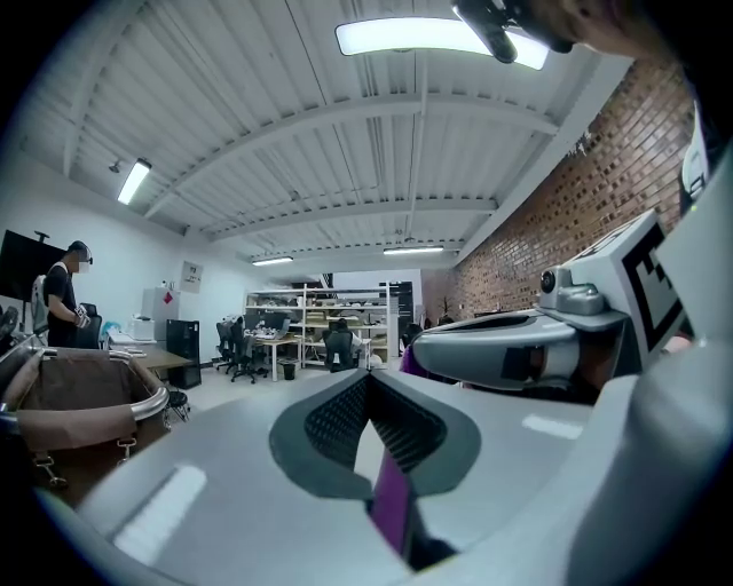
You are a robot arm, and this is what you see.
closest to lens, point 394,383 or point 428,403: point 428,403
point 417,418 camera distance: 64 mm
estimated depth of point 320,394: 72 mm
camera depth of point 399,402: 77 mm
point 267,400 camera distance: 63 mm
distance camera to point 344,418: 77 mm
